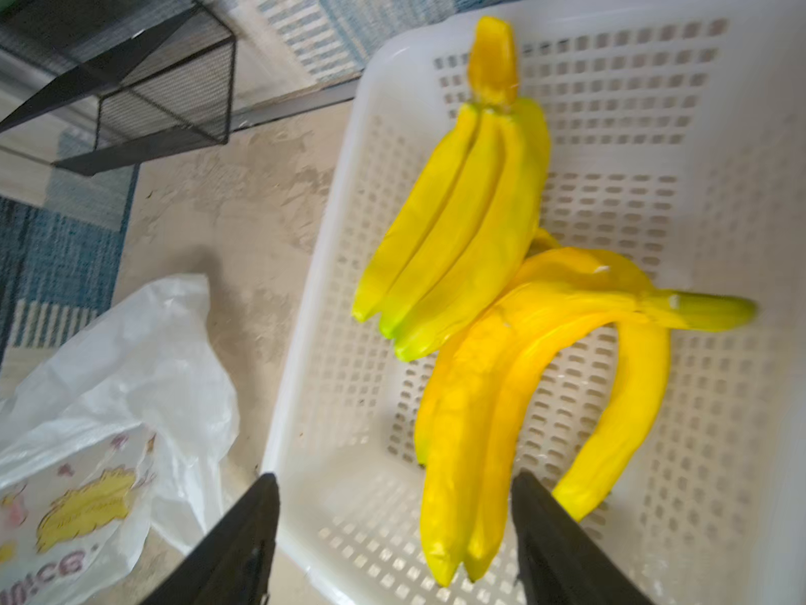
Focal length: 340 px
> With respect to the TCP, which is closer, the banana at pixel 423,206 or the white basket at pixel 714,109?
banana
